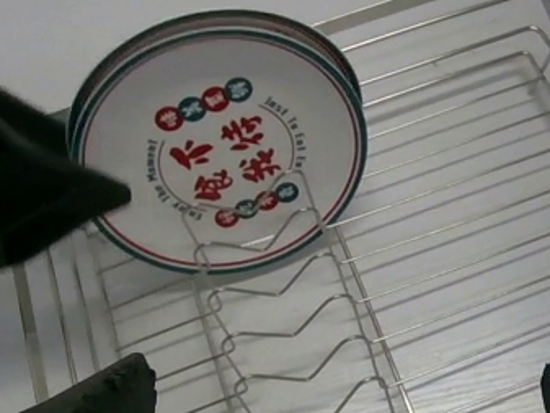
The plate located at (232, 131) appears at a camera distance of 38.5 cm.
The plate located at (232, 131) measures 17.4 cm across.
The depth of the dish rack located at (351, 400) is 43.2 cm.
